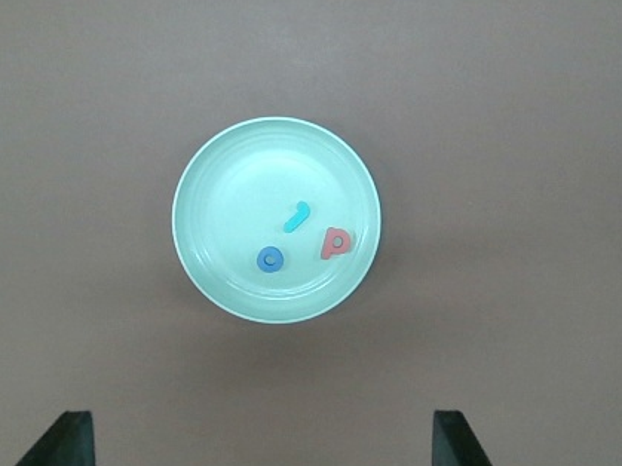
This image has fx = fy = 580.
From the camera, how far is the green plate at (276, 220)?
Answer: Around 56.5 centimetres.
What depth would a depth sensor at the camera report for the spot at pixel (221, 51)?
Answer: It's 54.2 centimetres away.
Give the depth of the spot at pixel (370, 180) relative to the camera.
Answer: 53.7 centimetres, roughly.
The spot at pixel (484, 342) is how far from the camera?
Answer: Around 59.3 centimetres.
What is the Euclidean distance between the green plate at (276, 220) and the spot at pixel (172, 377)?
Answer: I'd say 19.5 centimetres.
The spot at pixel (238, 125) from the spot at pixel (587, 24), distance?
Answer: Close to 34.8 centimetres.
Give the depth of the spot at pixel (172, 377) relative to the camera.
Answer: Looks like 59.2 centimetres.
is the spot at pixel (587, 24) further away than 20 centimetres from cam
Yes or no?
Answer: Yes.
